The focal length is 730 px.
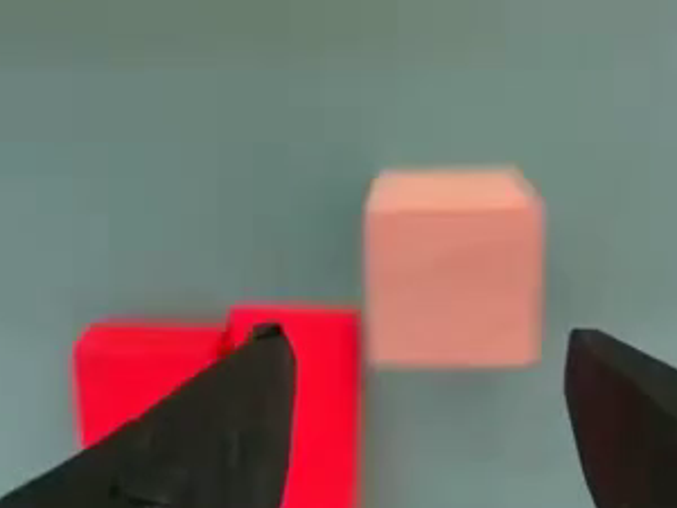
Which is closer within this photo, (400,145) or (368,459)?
(400,145)

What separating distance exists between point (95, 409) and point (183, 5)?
0.282ft

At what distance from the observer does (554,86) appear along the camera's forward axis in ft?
0.476

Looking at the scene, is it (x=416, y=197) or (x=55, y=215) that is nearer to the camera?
(x=416, y=197)

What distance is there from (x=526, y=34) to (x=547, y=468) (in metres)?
0.098

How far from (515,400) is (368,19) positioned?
89 mm

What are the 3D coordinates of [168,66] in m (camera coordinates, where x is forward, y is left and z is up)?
(0.151, 0.035, 0.039)

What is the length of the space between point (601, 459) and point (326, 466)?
7.3cm

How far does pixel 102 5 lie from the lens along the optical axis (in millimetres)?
149

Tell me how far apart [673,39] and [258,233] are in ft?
0.308

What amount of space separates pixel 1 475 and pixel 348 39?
0.439ft

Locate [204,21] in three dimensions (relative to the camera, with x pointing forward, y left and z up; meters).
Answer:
(0.148, 0.027, 0.047)

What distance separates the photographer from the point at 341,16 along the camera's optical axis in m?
0.145

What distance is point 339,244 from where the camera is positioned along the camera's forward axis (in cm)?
15.8

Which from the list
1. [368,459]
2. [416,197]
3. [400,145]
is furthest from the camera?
[368,459]

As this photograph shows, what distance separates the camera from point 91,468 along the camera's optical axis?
0.216 ft

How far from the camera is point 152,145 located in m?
0.156

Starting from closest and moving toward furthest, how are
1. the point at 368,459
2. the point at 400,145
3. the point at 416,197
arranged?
the point at 416,197 → the point at 400,145 → the point at 368,459

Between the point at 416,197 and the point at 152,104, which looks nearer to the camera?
the point at 416,197

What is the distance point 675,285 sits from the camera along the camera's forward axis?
15.4 centimetres

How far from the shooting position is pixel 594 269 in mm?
155

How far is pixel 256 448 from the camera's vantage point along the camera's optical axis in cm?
8.3

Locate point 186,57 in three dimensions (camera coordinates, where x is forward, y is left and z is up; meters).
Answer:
(0.150, 0.031, 0.040)
